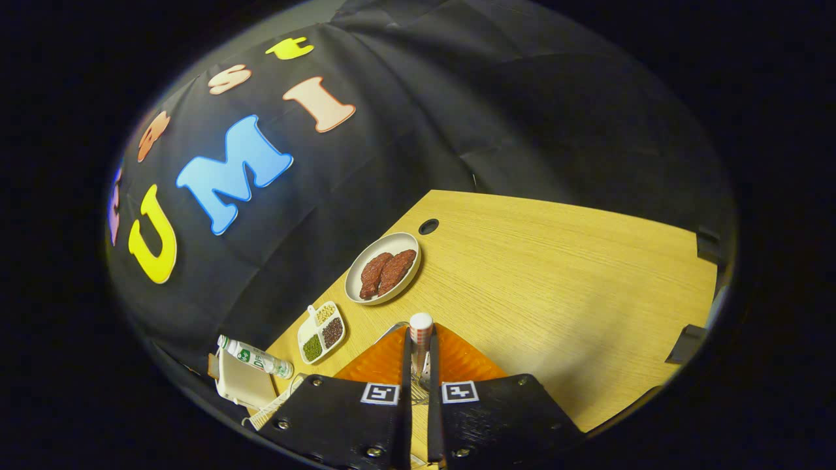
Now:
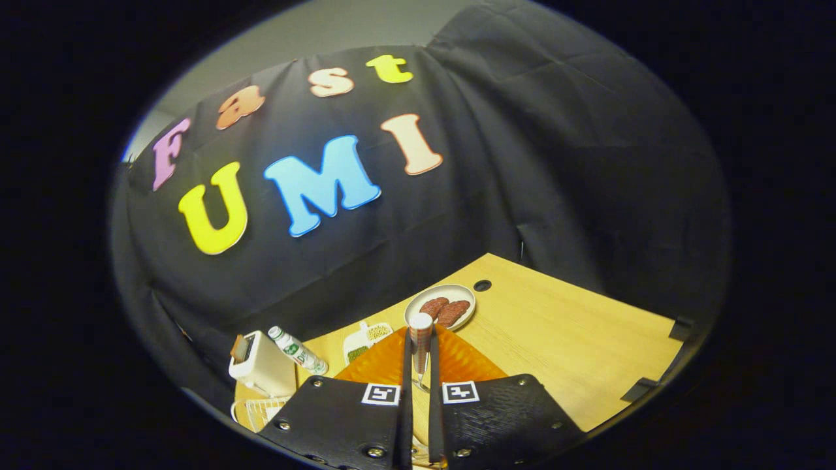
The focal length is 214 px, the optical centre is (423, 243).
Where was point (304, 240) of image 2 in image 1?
[229, 235]
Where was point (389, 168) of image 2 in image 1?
[298, 133]
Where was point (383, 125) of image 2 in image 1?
[285, 96]
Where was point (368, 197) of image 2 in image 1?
[281, 168]
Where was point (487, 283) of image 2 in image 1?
[434, 223]
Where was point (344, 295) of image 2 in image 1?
[290, 280]
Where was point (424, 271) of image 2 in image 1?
[366, 230]
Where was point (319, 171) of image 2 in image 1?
[224, 160]
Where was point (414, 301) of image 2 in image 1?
[355, 267]
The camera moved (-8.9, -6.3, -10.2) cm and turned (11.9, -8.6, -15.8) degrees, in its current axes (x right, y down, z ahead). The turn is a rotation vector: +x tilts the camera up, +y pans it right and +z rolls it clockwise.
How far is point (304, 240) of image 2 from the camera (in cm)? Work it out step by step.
In image 1: (229, 235)
Lens distortion: too large to triangulate
Depth ≈ 63.2 cm
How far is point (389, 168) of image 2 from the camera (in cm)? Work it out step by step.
In image 1: (298, 133)
Lens distortion: too large to triangulate
Depth ≈ 76.4 cm
